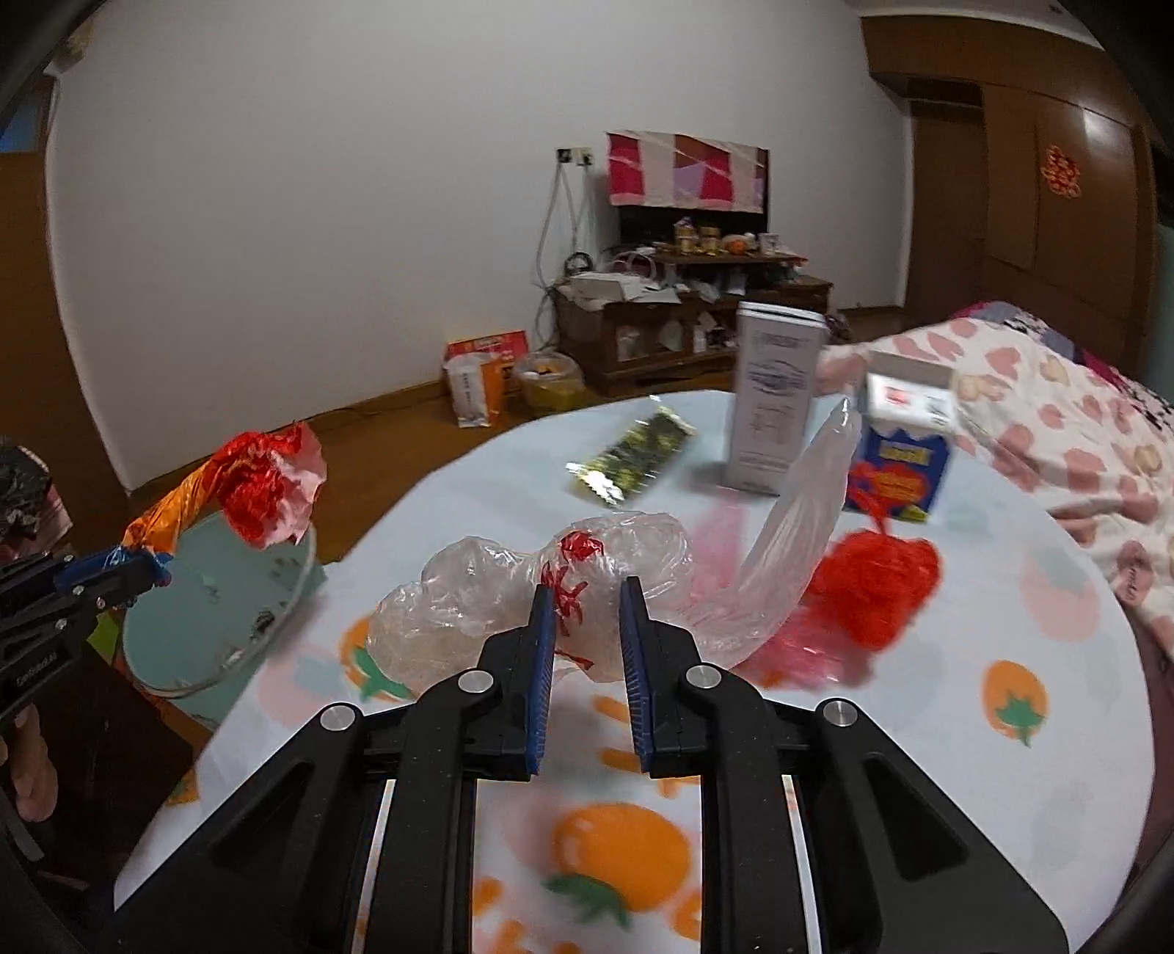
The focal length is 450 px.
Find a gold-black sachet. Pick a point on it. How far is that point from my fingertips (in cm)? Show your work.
Where the fingertips would meet: pixel (583, 606), depth: about 12.9 cm
Gold-black sachet: pixel (635, 456), depth: about 33.4 cm
Ahead = object depth - fingertip depth = 33.4 - 12.9 = 20.5 cm
Right of the fingertips: about 4.0 cm
Down from the fingertips: about -5.5 cm
Distance = sqrt(ahead^2 + right^2 + down^2) = sqrt(20.5^2 + 4.0^2 + (-5.5)^2) = 21.6 cm
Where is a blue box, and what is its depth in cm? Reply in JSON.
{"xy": [899, 470], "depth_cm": 26.1}
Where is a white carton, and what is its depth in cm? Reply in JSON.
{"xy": [775, 397], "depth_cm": 27.4}
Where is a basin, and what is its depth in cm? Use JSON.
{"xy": [221, 588], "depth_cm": 35.6}
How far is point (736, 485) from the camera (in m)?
0.320
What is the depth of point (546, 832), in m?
0.143
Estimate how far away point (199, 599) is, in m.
0.330
